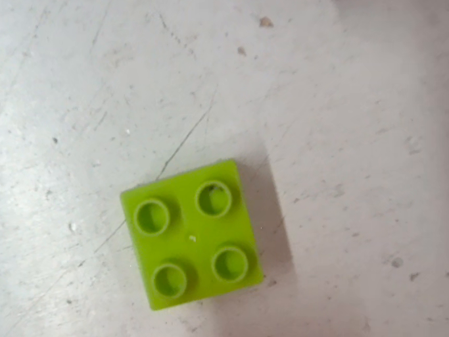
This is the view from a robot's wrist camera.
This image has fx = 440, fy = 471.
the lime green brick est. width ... 34 millimetres
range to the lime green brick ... 126 millimetres
